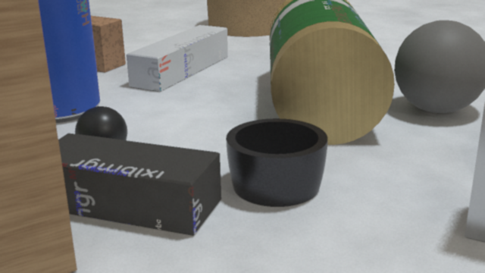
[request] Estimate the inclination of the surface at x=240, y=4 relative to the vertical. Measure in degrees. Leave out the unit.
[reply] 1
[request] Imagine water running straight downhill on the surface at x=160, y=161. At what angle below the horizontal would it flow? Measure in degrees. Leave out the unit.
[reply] 0
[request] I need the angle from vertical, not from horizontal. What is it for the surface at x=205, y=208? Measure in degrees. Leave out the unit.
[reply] 0
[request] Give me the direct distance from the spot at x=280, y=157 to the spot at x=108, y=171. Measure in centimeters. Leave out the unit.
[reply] 7.3
